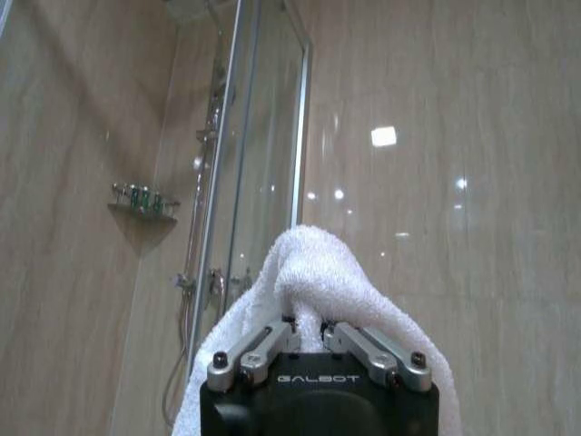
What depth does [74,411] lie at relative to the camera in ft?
4.068

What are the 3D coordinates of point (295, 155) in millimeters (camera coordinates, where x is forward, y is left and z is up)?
(1231, -13, 212)

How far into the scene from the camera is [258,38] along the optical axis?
1.009 meters

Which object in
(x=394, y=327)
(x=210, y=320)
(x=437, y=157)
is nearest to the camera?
(x=394, y=327)

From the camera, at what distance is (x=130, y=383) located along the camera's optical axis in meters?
1.385

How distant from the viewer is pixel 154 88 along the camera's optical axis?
1.619m

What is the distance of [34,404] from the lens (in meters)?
1.123

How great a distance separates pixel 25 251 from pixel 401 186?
55.33 inches

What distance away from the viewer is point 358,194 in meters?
1.123

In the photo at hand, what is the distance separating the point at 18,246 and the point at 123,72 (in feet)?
2.437

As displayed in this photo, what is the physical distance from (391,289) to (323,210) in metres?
0.341

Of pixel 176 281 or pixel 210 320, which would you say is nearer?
pixel 210 320

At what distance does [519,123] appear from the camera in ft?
3.104

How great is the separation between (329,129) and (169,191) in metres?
0.863

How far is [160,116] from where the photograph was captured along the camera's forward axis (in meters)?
1.644

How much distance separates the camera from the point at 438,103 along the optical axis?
1064 mm

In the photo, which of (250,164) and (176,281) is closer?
(250,164)

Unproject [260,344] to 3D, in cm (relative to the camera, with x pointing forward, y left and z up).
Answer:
(14.3, 1.6, -4.4)

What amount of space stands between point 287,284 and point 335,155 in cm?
105.2

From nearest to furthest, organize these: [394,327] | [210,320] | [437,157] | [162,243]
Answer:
1. [394,327]
2. [210,320]
3. [437,157]
4. [162,243]

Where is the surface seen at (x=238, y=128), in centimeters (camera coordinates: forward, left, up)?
(90.4, 16.5, 21.8)

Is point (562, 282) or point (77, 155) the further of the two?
point (77, 155)

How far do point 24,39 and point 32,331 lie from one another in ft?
2.721
